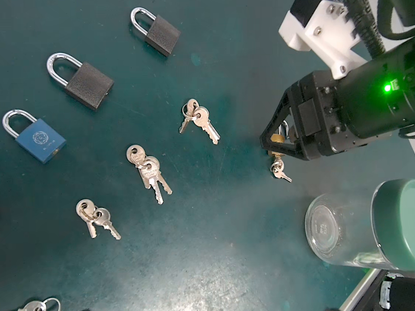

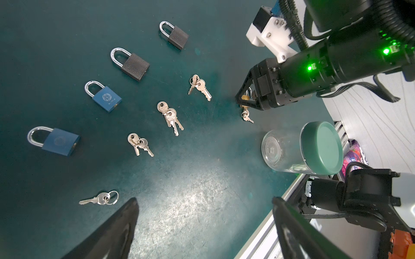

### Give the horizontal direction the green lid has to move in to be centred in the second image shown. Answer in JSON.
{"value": "left"}

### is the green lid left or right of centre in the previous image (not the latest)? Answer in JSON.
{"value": "right"}

